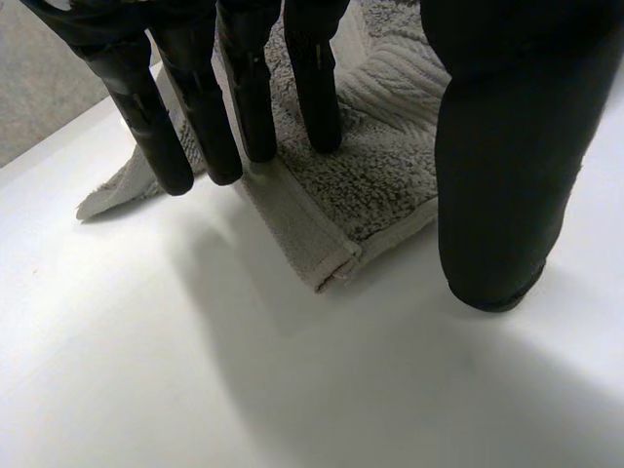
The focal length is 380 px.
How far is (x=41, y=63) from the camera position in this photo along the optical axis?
54.3 cm

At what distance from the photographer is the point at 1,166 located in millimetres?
562

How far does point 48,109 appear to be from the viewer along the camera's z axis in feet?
1.863

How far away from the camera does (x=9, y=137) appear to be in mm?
556

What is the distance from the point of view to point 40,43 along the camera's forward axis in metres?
0.535

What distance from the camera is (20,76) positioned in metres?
0.537

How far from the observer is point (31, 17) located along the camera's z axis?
520 mm

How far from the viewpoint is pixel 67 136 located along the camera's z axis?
53.1 centimetres

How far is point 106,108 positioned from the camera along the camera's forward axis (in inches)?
21.86
